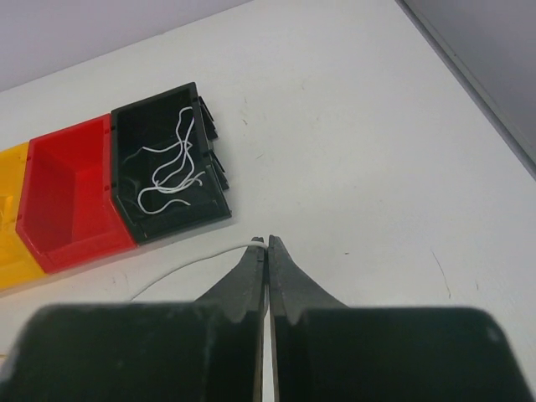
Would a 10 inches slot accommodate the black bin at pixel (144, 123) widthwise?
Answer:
yes
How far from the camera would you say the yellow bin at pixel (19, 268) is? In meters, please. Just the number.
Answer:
0.392
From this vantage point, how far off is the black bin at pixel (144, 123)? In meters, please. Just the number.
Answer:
0.450
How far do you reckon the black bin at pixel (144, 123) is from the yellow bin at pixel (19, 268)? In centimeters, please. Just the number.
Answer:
23.7
